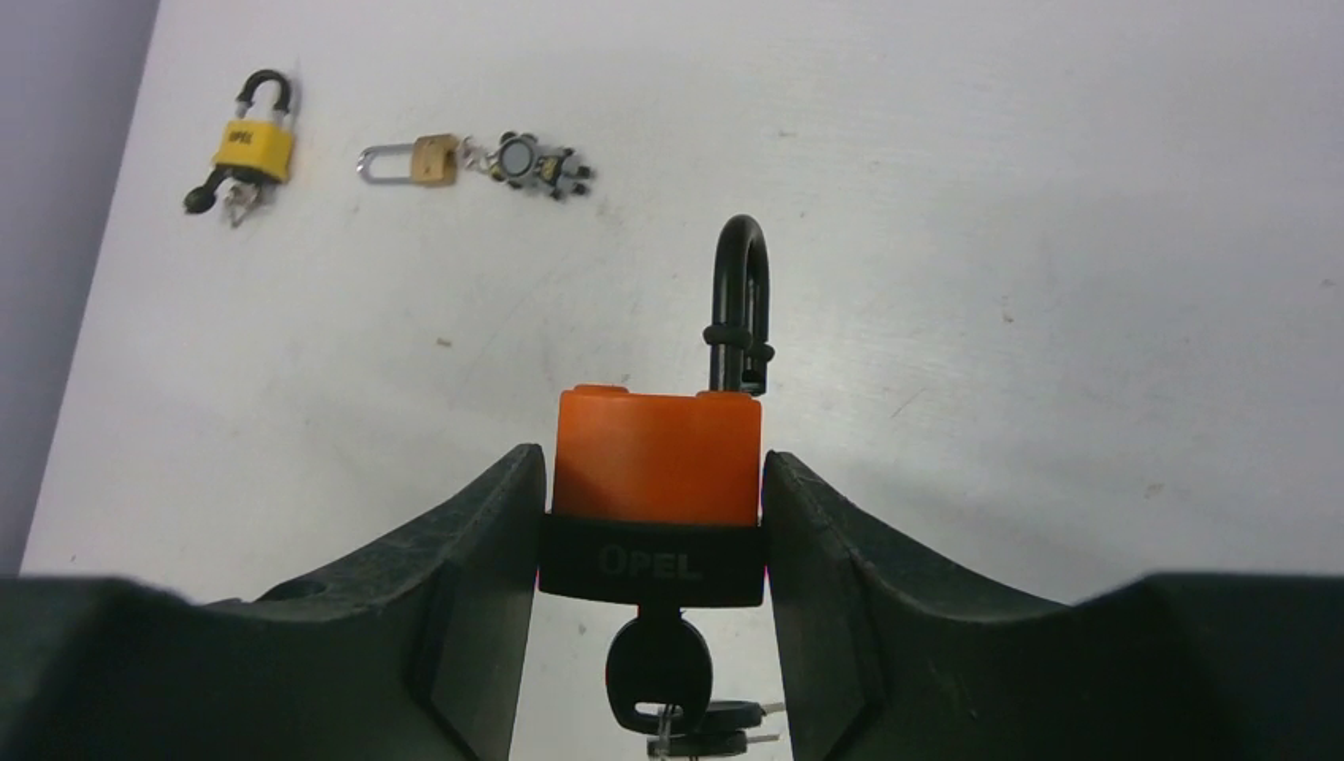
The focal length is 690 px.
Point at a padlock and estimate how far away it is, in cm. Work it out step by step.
Location: (254, 151)
Endpoints: (226, 208), (291, 82)
Apparent span = sqrt((291 - 226)**2 + (208 - 82)**2) = 142 px
Actual span ~ 10.4 cm
Depth = focal length * actual span / apparent span = 690 * 10.4 / 142 = 50.5 cm
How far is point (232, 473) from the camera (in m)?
0.484
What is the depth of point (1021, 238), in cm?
29.3
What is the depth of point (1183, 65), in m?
0.274
